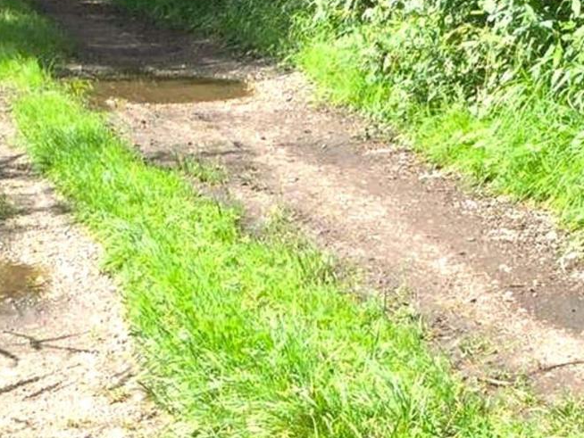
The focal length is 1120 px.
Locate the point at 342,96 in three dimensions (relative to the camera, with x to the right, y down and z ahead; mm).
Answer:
(375, -908, 8257)

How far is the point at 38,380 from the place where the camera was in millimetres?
4135

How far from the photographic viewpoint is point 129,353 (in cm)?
428

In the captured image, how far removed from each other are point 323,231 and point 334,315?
144 cm

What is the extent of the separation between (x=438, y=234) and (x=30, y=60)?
4618mm

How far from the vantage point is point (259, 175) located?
6.67 metres

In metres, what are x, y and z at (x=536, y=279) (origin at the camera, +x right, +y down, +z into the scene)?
(1.10, 0.27, 5.08)

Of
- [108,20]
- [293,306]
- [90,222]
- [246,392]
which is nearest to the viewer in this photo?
[246,392]

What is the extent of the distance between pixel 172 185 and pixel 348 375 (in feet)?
8.32

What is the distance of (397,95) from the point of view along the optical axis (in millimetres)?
7511

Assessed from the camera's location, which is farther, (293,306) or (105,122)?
(105,122)

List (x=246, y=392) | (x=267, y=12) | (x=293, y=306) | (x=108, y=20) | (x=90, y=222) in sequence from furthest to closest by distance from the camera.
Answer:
(x=108, y=20) → (x=267, y=12) → (x=90, y=222) → (x=293, y=306) → (x=246, y=392)

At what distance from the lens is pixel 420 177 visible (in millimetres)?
6624

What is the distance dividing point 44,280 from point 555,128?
2.82 metres

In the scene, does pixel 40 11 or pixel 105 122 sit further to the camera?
pixel 40 11

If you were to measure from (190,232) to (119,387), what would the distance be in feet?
4.30

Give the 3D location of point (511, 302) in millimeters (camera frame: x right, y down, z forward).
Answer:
(939, 358, 4838)

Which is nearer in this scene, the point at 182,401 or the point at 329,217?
the point at 182,401

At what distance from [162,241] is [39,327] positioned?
2.37ft

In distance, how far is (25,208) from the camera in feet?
19.5

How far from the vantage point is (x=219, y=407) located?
3557 mm

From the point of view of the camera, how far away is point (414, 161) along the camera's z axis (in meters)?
6.92

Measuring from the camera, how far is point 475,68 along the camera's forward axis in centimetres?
705
